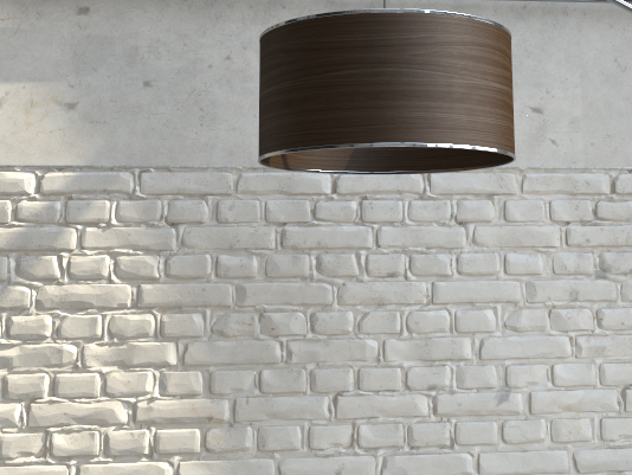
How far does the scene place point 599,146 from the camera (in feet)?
9.98

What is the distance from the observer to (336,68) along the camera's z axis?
6.65 feet

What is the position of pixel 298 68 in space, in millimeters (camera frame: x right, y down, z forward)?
(-35, -337, 2077)

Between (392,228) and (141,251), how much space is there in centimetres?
70

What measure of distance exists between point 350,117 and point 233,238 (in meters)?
1.02

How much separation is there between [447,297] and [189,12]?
1.10 meters

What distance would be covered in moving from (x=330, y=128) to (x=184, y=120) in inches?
40.4

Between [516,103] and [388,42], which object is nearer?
[388,42]

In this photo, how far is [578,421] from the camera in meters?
3.01

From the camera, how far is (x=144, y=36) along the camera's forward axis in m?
2.97

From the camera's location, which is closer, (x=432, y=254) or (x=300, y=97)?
(x=300, y=97)

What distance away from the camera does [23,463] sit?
114 inches

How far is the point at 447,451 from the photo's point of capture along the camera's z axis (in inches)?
118

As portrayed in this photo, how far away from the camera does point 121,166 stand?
9.67 feet

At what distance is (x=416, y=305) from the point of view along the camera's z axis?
3.00 metres

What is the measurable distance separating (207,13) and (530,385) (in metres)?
1.40

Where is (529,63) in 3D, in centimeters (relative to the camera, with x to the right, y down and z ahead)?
(63, -51, 304)

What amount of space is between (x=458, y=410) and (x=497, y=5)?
117cm

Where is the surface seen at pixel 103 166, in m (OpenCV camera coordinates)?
(-0.59, -0.20, 2.95)

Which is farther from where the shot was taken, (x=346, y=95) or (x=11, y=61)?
(x=11, y=61)

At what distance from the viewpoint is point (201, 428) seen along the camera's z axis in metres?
2.95
